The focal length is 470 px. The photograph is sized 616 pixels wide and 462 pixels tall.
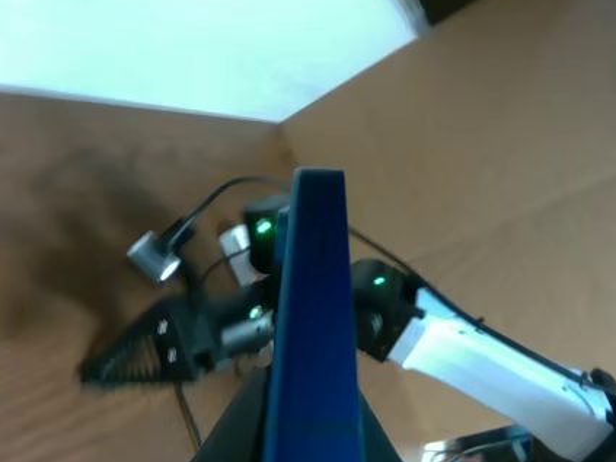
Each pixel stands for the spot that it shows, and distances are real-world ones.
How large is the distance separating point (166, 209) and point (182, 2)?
0.850ft

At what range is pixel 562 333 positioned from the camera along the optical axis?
931 mm

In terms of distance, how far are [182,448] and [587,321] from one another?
0.793 metres

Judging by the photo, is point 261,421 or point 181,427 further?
point 181,427

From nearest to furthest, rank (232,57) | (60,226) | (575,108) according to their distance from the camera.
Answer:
(60,226)
(232,57)
(575,108)

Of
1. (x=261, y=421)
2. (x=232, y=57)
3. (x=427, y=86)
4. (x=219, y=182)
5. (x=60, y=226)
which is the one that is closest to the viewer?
(x=261, y=421)

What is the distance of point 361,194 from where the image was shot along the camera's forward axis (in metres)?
1.049

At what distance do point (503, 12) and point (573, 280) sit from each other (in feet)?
1.723

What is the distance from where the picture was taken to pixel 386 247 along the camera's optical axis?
3.419 ft

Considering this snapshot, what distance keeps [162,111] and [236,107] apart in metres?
0.181

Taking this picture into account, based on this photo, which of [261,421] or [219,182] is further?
[219,182]

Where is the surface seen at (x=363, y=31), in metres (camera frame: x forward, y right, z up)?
(0.794, 0.093, 0.337)

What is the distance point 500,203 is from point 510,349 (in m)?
0.608

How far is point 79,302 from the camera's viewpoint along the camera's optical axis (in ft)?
1.478

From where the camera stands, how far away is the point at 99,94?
0.579 meters

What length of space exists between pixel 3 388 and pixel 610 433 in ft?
1.540

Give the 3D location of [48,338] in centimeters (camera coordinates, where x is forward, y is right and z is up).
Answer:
(40.9, -22.6, -9.4)

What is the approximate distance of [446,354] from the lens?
385mm

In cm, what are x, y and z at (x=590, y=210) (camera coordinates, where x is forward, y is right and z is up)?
(87.5, 52.4, 3.8)

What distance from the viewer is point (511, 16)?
869mm

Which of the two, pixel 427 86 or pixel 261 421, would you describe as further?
pixel 427 86

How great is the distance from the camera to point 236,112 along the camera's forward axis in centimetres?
89.2

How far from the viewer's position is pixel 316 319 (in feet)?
0.233
